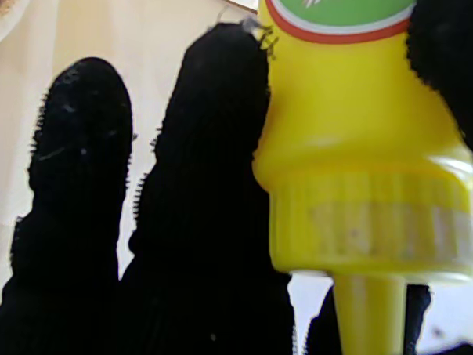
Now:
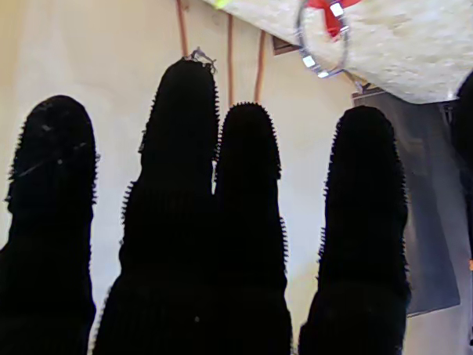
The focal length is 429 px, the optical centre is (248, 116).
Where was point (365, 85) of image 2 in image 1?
out of view
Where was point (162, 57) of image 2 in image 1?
hidden
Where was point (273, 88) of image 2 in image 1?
hidden
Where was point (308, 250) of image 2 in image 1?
[465, 318]
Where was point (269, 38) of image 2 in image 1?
hidden
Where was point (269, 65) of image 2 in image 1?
hidden
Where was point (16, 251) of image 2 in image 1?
on the gripper
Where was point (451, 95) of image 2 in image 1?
out of view
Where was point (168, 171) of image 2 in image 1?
on the gripper
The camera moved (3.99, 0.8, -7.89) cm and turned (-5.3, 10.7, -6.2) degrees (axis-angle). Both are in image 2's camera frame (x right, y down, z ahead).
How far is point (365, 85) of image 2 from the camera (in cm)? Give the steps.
In image 1: out of view, so can't triangulate
Estimated depth ≈ 86.3 cm
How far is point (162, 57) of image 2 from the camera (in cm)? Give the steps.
In image 1: hidden, so can't triangulate
Estimated depth ≈ 47.0 cm
